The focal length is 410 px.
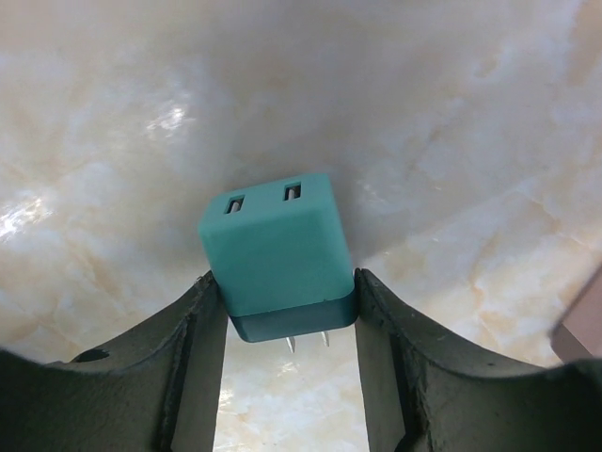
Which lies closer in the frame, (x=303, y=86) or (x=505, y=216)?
(x=303, y=86)

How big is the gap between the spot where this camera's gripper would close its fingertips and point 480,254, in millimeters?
74

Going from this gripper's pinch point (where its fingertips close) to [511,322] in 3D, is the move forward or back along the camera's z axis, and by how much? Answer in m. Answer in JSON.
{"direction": "forward", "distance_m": 0.028}

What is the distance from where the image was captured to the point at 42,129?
126mm

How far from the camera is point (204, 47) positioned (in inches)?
4.67

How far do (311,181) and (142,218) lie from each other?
2.50 inches

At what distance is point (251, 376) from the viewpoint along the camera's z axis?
0.601ft

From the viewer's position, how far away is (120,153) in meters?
0.13

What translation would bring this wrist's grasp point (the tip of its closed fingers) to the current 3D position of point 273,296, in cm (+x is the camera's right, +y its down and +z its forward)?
(-0.5, 0.1, -2.8)

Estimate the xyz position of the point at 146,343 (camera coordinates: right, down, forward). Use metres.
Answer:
(-0.031, 0.023, 0.080)

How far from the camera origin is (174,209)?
14.2 centimetres

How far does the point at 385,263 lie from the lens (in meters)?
0.16

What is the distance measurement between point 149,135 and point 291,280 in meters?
0.07

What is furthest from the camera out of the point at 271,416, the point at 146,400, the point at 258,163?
the point at 271,416

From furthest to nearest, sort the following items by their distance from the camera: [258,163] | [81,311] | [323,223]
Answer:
[81,311], [258,163], [323,223]

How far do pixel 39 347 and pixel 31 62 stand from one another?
11.6cm

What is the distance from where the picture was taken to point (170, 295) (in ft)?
0.52

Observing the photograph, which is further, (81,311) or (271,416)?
(271,416)

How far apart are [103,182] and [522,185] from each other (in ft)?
0.48

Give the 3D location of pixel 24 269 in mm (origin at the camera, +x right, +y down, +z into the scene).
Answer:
(-105, 17, 150)

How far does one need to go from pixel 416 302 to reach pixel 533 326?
0.06 m

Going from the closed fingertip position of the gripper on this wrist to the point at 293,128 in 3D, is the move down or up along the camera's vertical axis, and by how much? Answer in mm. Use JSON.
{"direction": "up", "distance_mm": 51}

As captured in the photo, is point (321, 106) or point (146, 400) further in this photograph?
point (321, 106)

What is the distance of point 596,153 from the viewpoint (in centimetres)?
14.2

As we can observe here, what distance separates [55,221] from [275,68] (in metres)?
0.09

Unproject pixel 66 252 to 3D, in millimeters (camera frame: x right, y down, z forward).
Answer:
(-87, 10, 148)

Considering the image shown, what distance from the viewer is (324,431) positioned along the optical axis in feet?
0.67
